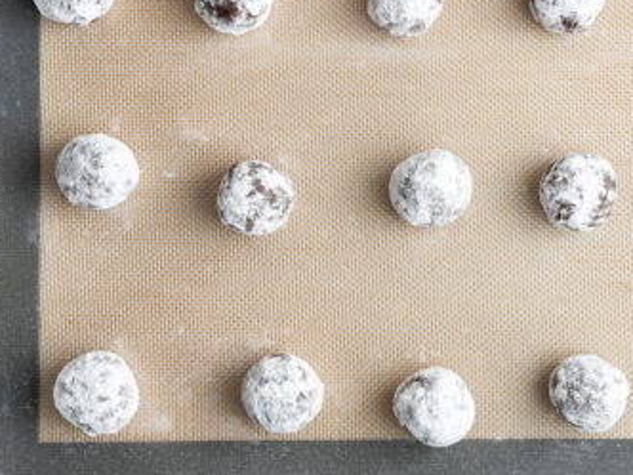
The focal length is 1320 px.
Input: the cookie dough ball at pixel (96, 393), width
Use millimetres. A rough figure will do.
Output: 40
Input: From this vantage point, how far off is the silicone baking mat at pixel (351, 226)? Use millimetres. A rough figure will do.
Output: 648
